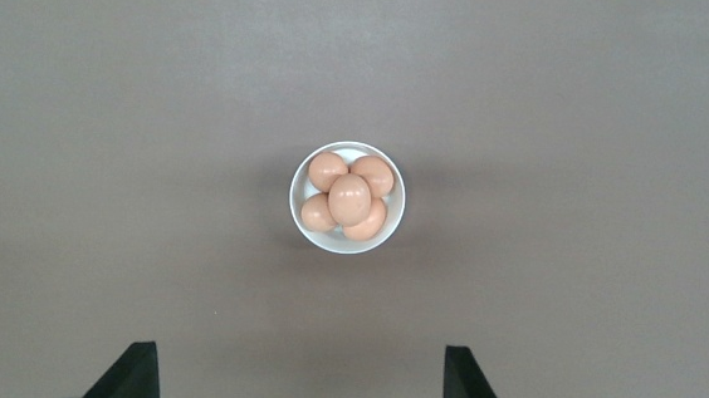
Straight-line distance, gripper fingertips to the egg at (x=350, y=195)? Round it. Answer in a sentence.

Measured at the fingertips, my distance to the egg at (x=350, y=195) is 12 inches.

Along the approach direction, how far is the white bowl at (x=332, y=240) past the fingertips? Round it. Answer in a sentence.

The approach depth from the fingertips to the white bowl is about 14 inches.

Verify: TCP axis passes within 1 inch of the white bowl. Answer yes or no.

No.

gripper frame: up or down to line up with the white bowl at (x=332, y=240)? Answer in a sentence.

In the gripper's own frame, the vertical direction toward the white bowl at (x=332, y=240) is down.

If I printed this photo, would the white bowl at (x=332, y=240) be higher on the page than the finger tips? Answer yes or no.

Yes.

